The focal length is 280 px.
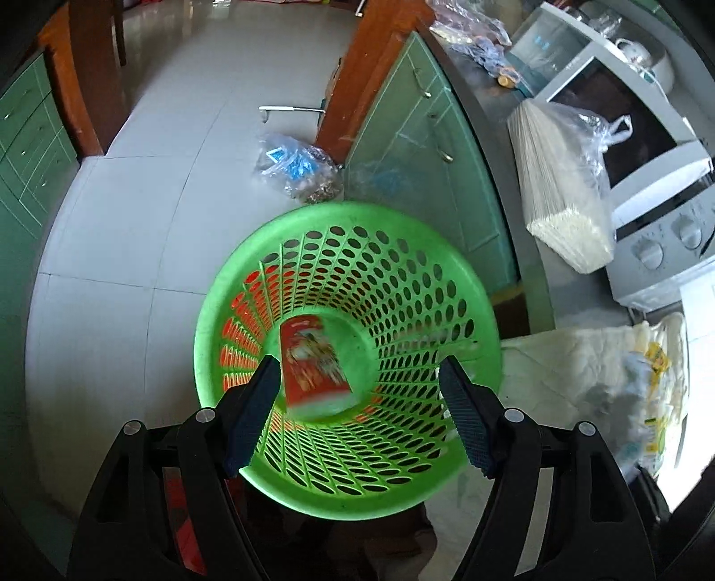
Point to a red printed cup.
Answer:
(312, 362)

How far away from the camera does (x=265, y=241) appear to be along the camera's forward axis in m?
0.20

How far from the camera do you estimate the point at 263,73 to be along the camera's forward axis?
120.2 centimetres

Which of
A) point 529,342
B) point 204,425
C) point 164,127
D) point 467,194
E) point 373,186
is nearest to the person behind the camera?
point 204,425

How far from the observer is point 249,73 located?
116.9cm

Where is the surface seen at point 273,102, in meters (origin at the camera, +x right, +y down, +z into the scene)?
(-0.451, -0.977, 1.145)

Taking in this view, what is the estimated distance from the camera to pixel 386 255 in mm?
290

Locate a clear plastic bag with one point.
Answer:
(294, 165)

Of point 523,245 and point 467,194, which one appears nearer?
point 523,245

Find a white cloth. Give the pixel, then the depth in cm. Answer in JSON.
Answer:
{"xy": [581, 366], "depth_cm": 19.0}

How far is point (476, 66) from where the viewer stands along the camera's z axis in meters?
0.40

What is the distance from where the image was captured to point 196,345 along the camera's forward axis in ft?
0.52

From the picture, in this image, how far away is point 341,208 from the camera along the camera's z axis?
0.758ft

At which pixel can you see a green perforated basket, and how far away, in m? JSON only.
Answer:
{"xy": [214, 313], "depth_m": 0.171}

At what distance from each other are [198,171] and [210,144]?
0.17 m

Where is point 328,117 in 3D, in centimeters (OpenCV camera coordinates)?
(-11.8, -63.4, 87.0)

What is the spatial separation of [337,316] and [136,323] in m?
0.76

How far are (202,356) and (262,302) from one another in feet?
0.41

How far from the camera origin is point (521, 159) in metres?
0.26

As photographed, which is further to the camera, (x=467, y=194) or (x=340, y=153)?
(x=340, y=153)

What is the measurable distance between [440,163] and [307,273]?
290mm

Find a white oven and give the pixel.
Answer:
(647,178)
